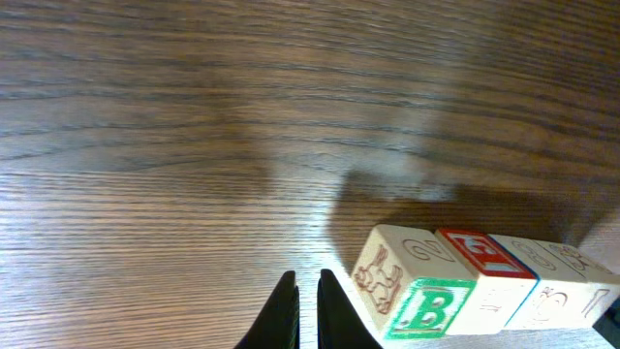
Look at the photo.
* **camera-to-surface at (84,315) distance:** 11 centimetres
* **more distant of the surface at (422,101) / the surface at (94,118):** the surface at (422,101)
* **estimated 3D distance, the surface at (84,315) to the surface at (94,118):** 7 centimetres
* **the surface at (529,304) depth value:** 12 centimetres
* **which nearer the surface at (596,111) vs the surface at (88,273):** the surface at (88,273)
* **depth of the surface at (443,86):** 11 centimetres
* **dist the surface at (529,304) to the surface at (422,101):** 9 centimetres
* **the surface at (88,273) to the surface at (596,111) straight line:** 20 centimetres
